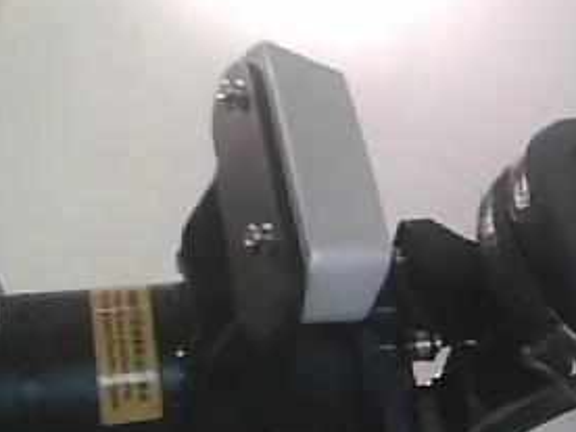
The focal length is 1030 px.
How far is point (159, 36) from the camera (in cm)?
72.1
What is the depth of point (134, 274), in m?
0.691
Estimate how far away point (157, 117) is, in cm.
70.2
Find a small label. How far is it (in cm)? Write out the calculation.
Pixel: (122, 312)
Opposite edges: (120, 288), (133, 423)
Size in the image = sqrt((133 - 120)**2 + (423 - 288)**2) = 136 px
True size ~ 3.7 cm
Distance = focal length * true size / size in the image = 1030 * 3.7 / 136 = 28.0 cm
